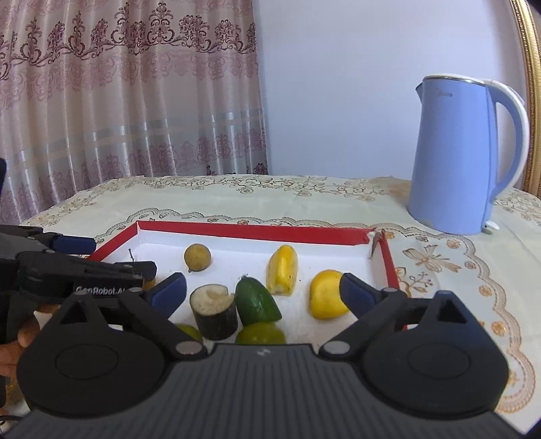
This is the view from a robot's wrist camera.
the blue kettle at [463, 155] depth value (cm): 26
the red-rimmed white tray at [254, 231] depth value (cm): 28
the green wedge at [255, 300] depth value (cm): 17
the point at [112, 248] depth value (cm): 28
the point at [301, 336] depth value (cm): 18
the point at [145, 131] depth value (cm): 94
